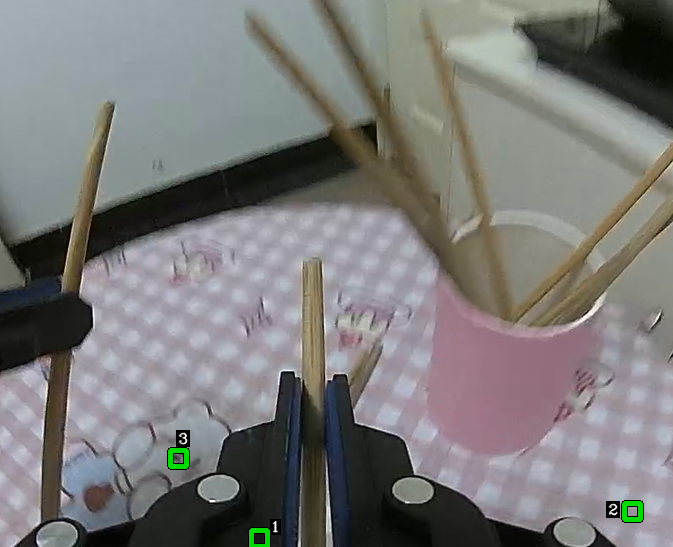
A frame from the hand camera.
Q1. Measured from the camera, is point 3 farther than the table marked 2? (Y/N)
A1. Y

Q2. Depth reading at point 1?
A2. Maybe 72 mm.

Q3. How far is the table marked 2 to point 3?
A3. Close to 262 mm.

